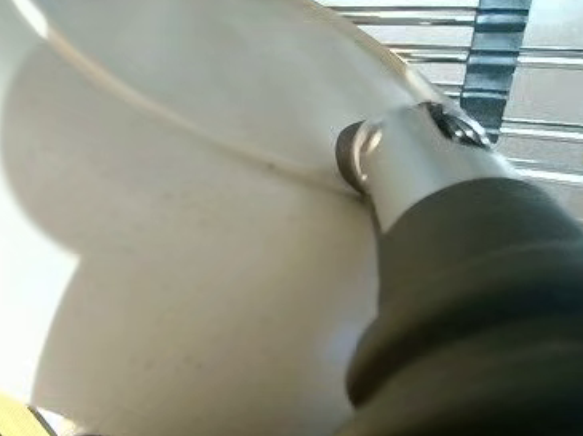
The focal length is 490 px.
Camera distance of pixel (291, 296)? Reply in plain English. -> Depth: 85 mm.
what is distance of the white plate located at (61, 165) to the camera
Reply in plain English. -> It's about 77 mm away.
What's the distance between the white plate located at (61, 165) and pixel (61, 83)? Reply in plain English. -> 17 mm
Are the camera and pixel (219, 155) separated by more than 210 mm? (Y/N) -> N
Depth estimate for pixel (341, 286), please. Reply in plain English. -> Roughly 89 mm.
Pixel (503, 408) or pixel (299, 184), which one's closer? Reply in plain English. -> That would be pixel (503, 408).
